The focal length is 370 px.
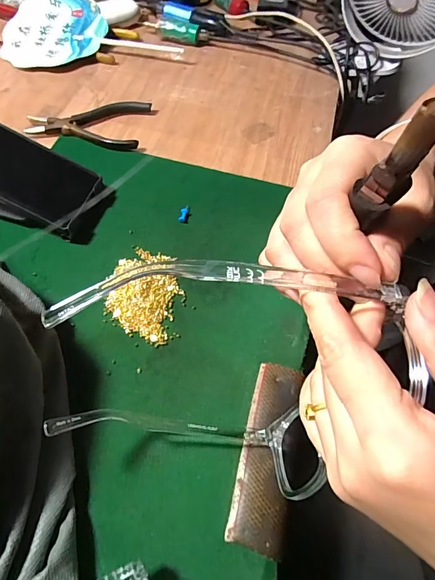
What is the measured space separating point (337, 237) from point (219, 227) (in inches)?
8.88

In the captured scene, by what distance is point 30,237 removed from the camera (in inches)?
13.11

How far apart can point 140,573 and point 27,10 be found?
27.03 inches

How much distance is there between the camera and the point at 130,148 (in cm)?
39.9

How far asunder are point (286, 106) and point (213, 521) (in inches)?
17.84

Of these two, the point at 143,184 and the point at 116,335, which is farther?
the point at 143,184

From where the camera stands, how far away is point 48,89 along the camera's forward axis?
451 mm

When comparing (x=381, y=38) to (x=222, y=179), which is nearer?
(x=222, y=179)

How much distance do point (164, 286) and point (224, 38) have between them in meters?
0.42

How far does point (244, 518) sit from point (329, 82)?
0.52m

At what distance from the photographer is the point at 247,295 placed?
33.1cm

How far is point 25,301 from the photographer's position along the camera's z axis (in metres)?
0.27

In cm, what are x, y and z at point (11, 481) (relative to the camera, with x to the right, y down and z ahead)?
(-12.2, 11.2, 21.1)

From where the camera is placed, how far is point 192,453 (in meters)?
0.26

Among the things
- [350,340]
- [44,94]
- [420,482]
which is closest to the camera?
[420,482]

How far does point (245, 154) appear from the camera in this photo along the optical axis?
1.377 ft

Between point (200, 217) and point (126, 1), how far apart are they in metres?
0.42

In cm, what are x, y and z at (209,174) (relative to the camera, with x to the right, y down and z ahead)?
(-1.1, -12.7, 39.7)

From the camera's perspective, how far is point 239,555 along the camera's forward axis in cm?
23.9

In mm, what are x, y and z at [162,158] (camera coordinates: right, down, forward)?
(-64, -149, 401)

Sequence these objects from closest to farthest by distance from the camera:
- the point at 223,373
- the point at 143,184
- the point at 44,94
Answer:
the point at 223,373 < the point at 143,184 < the point at 44,94

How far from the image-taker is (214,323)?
0.31 metres
